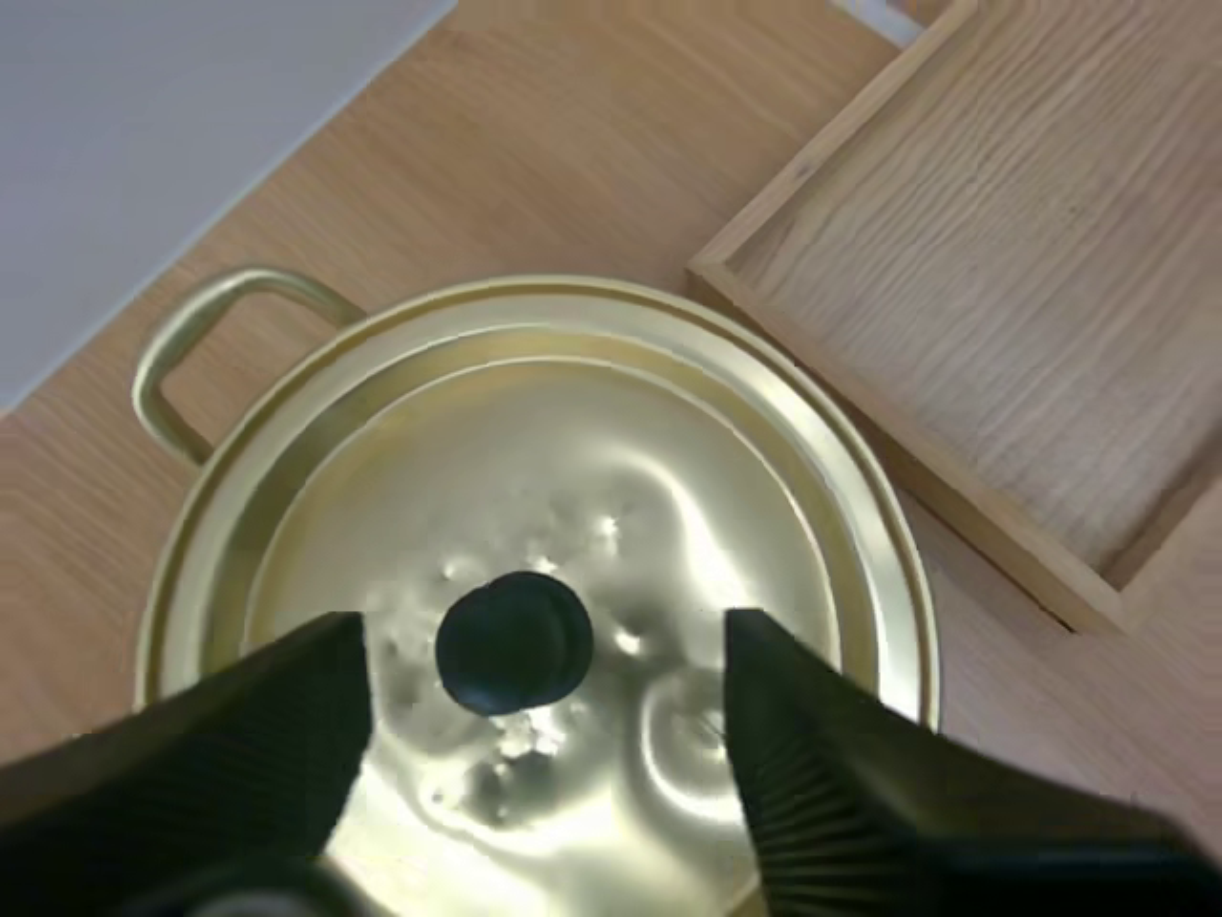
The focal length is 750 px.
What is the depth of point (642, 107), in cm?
26.6
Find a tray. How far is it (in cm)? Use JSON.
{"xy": [982, 256], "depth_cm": 23.7}
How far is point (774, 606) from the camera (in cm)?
15.9
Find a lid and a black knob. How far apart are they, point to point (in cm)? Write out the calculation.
Lid: pixel (592, 434), depth ≈ 17.0 cm
Black knob: pixel (516, 640), depth ≈ 13.4 cm
Gap in the image plane ≈ 4.0 cm
Depth gap = 17.0 − 13.4 = 3.6 cm
Total distance = √(gap in the image plane² + depth gap²) = √(4.0² + 3.6²) = 5.4 cm
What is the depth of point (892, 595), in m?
0.157
